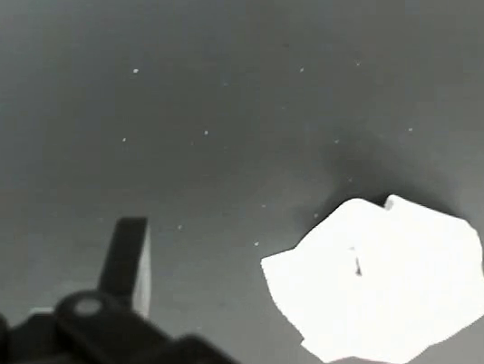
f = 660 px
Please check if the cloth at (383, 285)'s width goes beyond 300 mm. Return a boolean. false
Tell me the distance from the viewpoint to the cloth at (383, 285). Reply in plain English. Roughly 462 mm from the viewpoint.
